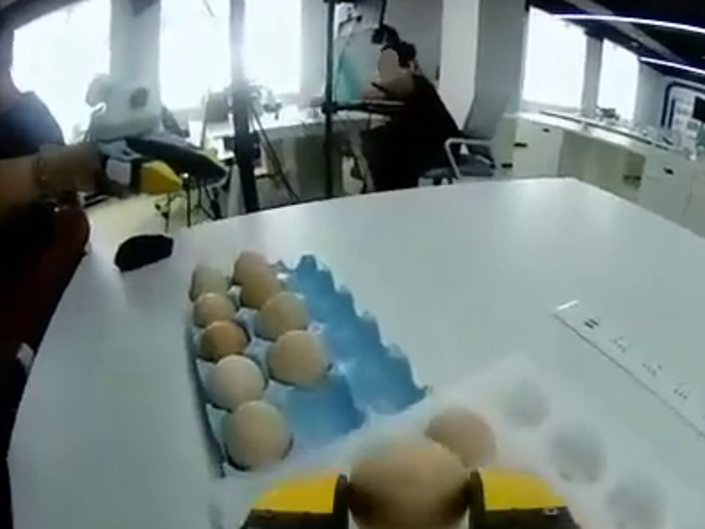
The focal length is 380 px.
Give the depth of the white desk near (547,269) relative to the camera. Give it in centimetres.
It's 43.9 centimetres away.
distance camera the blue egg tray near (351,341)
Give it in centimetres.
Somewhere near 29.5 centimetres.
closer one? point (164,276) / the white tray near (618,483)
The white tray near (618,483) is in front.
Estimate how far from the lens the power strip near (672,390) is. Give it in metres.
Around 0.231 metres.
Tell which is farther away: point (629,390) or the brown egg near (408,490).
I'd go with point (629,390).
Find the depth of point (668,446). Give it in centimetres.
18.4 centimetres, roughly.
